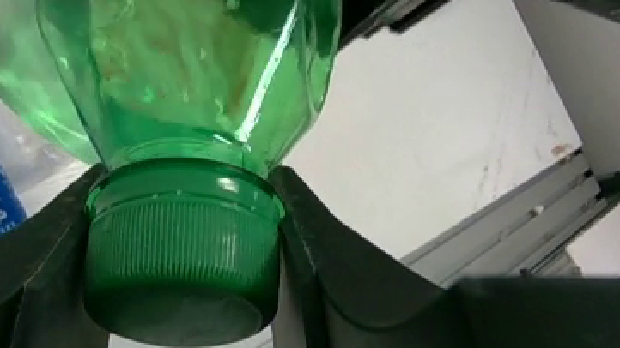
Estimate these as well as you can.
From the image, the width of the green cap at <177, 259> is estimated at 0.027 m.
Measured in 3D, the distance from the green bottle at <162, 11> to the green cap at <177, 259> is 0.053 m.
Comparing how far the green bottle at <162, 11> and the green cap at <177, 259> are from the camera, the farther is the green bottle.
